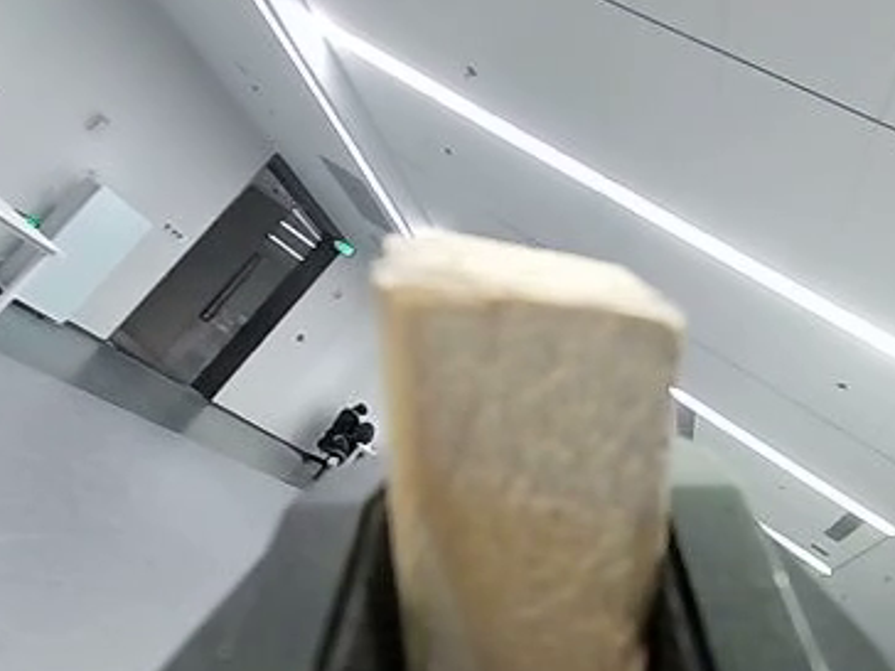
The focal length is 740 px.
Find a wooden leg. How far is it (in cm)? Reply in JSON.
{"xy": [527, 360], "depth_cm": 6.2}
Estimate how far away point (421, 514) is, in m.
0.066
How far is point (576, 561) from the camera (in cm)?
6.7
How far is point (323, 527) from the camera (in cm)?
7.1
